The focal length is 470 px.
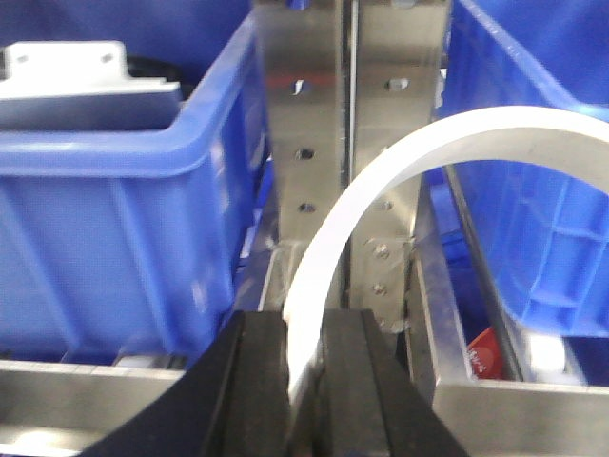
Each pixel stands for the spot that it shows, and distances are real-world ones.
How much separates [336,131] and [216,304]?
147 mm

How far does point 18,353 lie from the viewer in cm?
34.9

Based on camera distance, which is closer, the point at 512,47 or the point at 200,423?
the point at 200,423

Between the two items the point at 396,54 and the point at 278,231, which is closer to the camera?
the point at 396,54

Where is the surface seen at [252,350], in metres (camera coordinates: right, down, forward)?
(-0.008, 0.029, 0.095)

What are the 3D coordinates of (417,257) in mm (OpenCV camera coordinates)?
(100, 41, 378)

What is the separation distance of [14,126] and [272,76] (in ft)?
0.494

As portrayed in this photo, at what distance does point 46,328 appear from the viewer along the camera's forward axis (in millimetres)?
331

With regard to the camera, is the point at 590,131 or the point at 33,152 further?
the point at 33,152

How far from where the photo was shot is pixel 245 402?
0.081 metres

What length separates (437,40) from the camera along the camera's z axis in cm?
27.7

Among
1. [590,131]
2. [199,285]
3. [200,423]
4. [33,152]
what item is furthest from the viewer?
[199,285]

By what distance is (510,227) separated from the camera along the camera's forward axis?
360 mm

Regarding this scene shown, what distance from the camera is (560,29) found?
632 millimetres

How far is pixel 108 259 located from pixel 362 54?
0.651 feet

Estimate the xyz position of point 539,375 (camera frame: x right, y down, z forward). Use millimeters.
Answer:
(170, 117, 327)

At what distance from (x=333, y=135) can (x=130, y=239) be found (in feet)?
0.482

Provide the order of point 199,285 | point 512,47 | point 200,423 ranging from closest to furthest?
point 200,423, point 199,285, point 512,47

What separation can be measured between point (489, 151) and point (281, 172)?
21.6cm

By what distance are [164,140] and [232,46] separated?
14.1 centimetres

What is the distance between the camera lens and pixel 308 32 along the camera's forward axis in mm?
277

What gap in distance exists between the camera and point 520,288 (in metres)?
0.342

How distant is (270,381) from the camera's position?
86 millimetres
